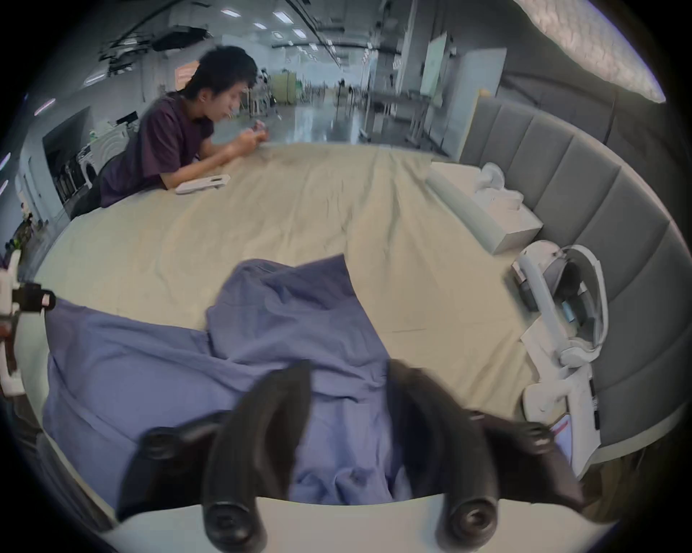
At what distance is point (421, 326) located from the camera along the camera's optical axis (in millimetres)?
238

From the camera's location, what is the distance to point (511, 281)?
305 mm

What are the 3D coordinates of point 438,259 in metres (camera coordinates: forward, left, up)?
(0.314, -0.152, 0.029)

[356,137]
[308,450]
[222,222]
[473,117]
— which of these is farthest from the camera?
[356,137]

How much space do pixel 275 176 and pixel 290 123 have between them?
3.71 metres

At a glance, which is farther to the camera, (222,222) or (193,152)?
(193,152)

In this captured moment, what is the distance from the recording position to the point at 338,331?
0.22 m

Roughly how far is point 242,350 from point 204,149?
0.82m

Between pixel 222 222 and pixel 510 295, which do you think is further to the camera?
pixel 222 222

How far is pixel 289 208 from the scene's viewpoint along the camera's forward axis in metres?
0.36

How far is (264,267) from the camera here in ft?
0.83

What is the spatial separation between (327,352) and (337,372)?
0.02 meters

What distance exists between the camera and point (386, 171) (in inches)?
20.44

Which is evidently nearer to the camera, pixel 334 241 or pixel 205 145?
pixel 334 241

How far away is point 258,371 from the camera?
0.19m

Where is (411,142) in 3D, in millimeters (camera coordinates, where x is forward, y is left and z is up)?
(2650, -1026, 2093)

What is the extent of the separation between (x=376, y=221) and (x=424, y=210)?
0.411 ft

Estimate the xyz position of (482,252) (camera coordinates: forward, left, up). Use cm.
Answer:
(34.2, -26.5, 4.8)

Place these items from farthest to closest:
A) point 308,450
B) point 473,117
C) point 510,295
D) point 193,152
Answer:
point 473,117 → point 193,152 → point 510,295 → point 308,450

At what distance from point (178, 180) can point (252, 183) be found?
300mm

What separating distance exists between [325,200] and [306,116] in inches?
180.19

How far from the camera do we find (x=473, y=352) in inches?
8.60

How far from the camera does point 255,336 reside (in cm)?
20.6
